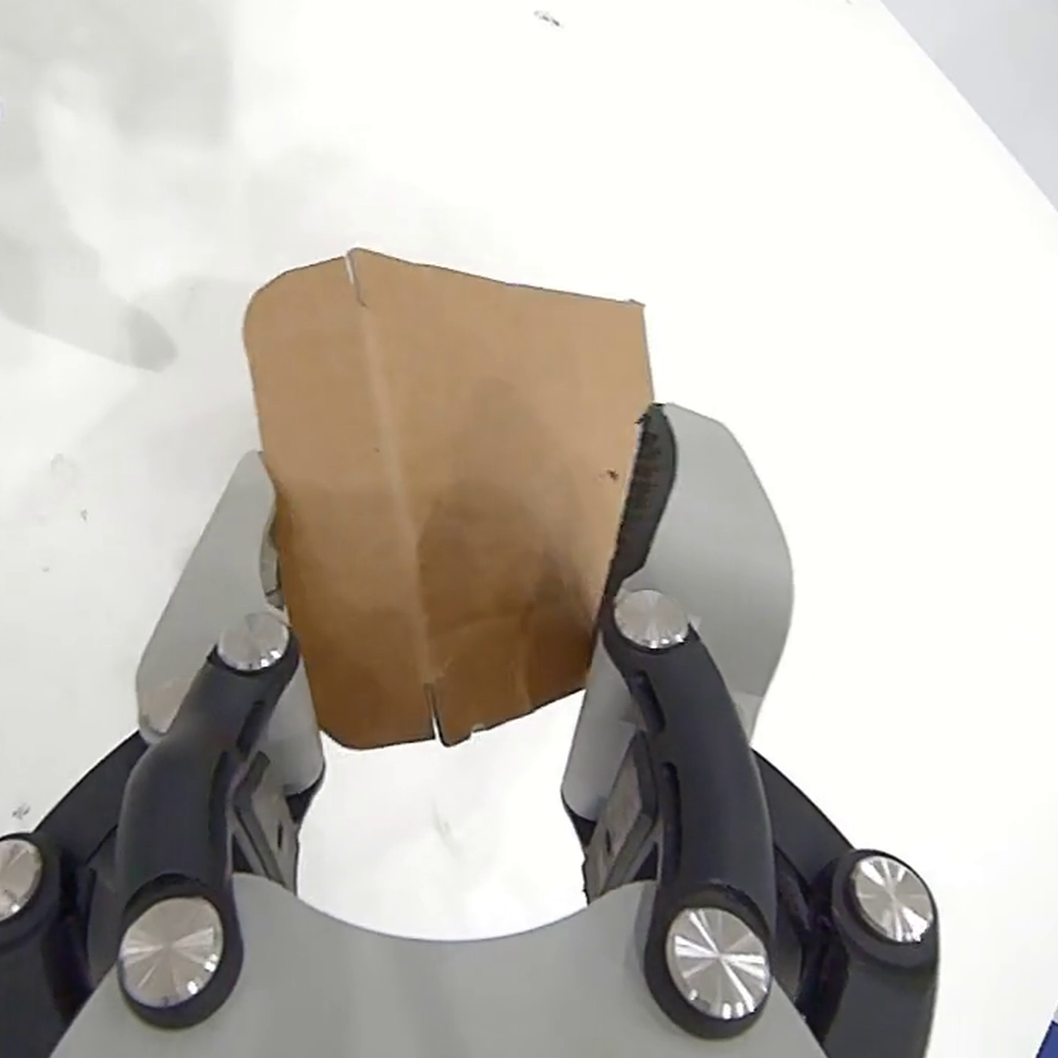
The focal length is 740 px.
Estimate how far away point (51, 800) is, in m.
0.197
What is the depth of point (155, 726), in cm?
8.0
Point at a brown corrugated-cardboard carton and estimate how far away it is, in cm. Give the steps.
Position in the image: (447, 425)
Opposite edges: (435, 269), (500, 723)
Apparent size = √((500 - 435)² + (723 - 269)²) = 459 px
Physical size ≈ 7.6 cm
Depth = focal length × physical size / apparent size = 740 × 7.6 / 459 = 12.3 cm
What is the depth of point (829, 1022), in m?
0.059
